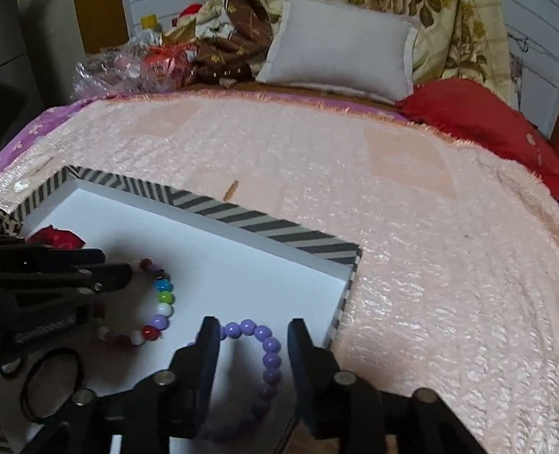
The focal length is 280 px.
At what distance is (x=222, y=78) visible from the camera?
0.68m

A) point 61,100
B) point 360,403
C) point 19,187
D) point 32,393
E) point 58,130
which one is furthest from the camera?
point 61,100

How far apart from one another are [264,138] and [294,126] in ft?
0.18

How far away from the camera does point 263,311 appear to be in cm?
16.2

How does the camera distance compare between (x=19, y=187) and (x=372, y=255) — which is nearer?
(x=372, y=255)

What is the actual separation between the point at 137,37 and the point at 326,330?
104.2 cm

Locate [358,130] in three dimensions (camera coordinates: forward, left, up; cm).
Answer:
(35.9, -11.2, 13.7)

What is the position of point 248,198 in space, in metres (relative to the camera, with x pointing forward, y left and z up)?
(0.251, 0.028, 0.026)

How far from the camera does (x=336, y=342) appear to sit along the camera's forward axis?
0.15 meters

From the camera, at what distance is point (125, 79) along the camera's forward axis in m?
0.72

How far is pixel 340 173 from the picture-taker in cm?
28.1

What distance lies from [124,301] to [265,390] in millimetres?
113

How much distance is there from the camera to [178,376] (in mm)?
73

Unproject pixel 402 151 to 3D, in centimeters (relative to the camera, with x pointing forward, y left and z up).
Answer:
(31.8, -15.7, 9.8)

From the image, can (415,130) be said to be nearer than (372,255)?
No

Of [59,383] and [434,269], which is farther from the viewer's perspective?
[434,269]

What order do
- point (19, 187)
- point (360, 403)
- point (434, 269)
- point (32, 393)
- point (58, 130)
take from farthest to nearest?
point (58, 130) > point (19, 187) > point (434, 269) > point (32, 393) > point (360, 403)

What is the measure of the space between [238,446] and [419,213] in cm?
23.6

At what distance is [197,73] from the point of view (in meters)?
0.70

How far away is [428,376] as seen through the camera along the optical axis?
0.436 feet

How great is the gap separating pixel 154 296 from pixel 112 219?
0.11m

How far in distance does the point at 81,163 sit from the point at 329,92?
57.1 centimetres

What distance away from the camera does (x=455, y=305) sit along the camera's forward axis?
0.17 meters
